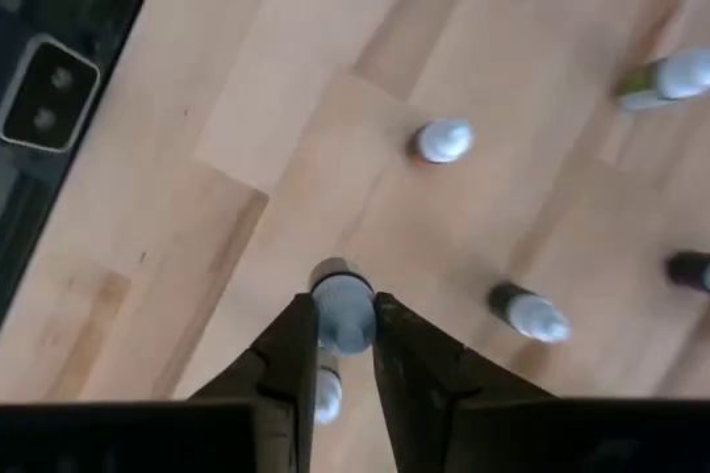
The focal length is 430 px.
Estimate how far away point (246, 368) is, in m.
0.067
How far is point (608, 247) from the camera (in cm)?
21.3
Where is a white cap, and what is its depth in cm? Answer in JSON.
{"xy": [447, 137], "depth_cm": 16.7}
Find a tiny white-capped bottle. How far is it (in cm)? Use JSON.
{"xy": [677, 78], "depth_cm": 17.3}
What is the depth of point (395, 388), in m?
0.083
